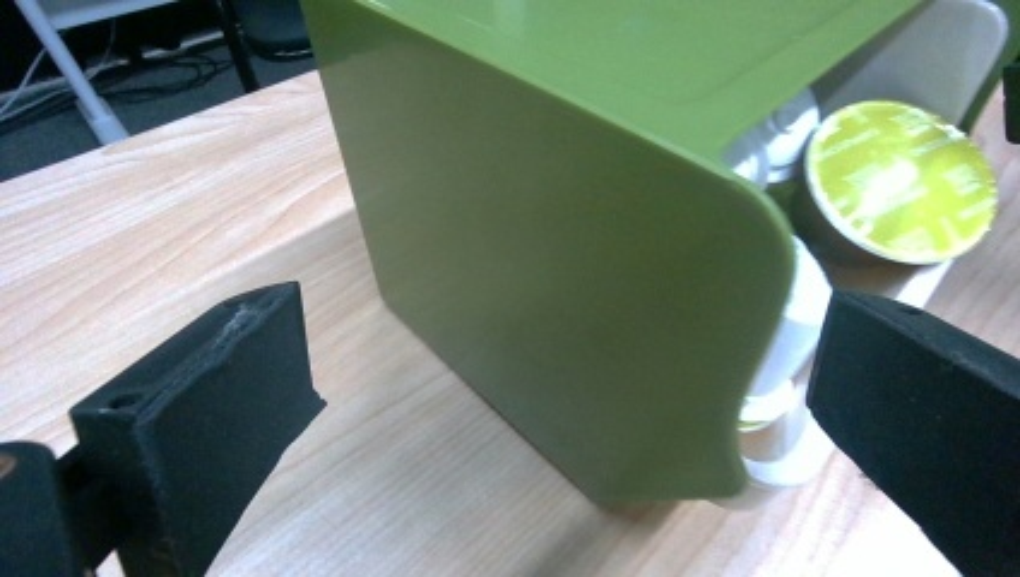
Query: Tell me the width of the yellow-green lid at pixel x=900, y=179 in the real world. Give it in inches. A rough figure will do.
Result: 2 in.
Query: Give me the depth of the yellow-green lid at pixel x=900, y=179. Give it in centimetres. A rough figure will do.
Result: 15 cm.
